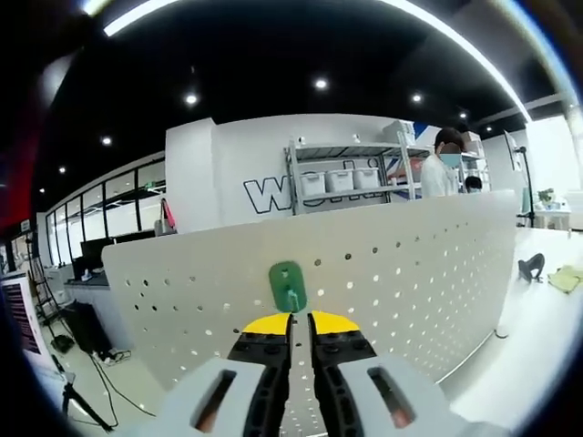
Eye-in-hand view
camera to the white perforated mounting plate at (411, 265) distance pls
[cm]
around 16.3 centimetres
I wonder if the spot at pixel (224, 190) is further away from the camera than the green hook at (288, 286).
yes
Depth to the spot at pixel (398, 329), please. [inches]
around 6.6 inches
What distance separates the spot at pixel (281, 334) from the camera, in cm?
around 8.3 centimetres
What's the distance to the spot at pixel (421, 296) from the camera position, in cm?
around 16.8 centimetres
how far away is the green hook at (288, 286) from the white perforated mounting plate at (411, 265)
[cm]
around 12.1 centimetres
